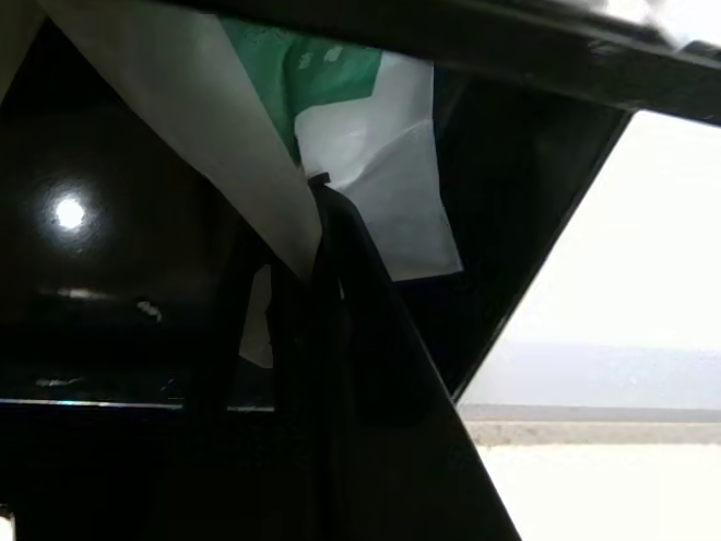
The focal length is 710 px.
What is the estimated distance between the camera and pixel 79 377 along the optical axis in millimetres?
164

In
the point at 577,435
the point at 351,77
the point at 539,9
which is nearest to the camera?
the point at 539,9

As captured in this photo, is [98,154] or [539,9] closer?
[539,9]

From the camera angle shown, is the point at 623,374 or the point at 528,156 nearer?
the point at 528,156

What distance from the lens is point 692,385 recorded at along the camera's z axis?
13.62 inches

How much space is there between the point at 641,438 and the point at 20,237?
249 mm

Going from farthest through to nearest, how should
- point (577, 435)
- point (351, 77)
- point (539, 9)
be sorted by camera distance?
point (577, 435) > point (351, 77) > point (539, 9)

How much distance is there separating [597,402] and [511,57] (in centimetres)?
24.5

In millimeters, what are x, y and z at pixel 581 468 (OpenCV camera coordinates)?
(81, 74, 288)

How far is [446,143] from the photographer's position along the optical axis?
14.2 centimetres

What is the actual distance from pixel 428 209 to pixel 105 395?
9.1cm

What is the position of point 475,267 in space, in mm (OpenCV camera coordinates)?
(21, -1, 142)

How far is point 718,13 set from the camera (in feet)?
0.32

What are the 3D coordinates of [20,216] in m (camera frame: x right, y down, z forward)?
(-0.072, -0.011, 0.140)

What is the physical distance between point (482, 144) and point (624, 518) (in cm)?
23.7

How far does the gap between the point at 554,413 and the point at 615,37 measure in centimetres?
22.0

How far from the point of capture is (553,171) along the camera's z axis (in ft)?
0.42

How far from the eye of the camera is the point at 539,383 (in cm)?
30.2

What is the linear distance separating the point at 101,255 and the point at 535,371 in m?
0.21

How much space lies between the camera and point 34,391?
0.527 ft

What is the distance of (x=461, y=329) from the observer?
14.6 cm

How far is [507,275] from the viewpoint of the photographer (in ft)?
0.45

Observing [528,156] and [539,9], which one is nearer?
[539,9]
